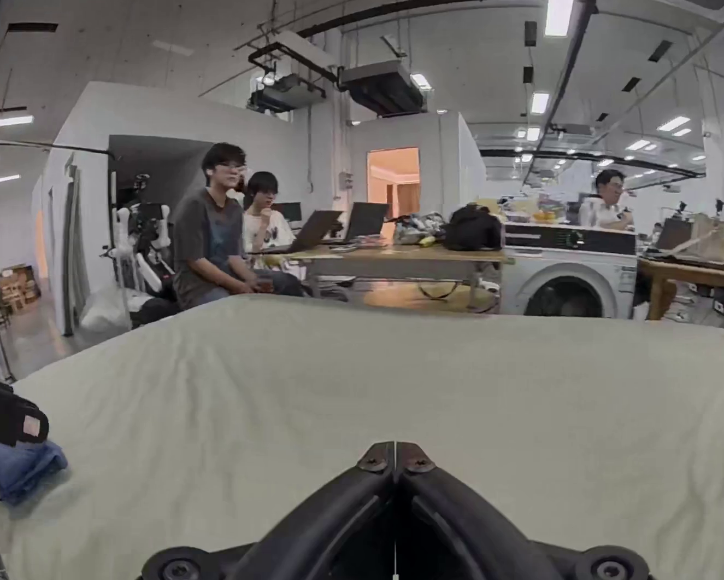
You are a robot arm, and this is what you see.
Q: Is pixel column 510, row 117 more distant from the camera than 8.8 feet?
A: yes
Q: Answer this for the image: pixel column 276, row 146 closer to the camera than pixel column 399, row 203?
A: yes
Q: closer to camera: pixel column 509, row 253 or pixel column 323, row 376?
A: pixel column 323, row 376
Q: Does pixel column 584, row 111 lie beyond 41 feet of the camera?
A: no
Q: Between pixel column 510, row 117 and pixel column 399, row 203, how far is it? [feet] Number only.
A: 12.8
Q: How far does the camera sit from pixel column 329, row 90? [feet] Number only.
A: 18.3
Q: How far is pixel column 509, row 253 from pixel column 329, row 90? [feet] Number only.
A: 19.9
